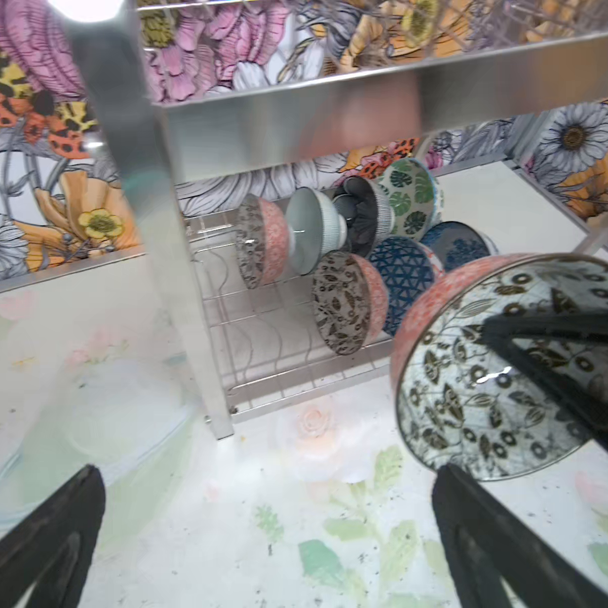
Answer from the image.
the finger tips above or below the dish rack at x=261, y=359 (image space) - below
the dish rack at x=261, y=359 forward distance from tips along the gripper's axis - 0.31 meters
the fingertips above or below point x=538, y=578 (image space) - above
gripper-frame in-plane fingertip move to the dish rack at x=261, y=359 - left by 0.01 meters; down by 0.19 meters
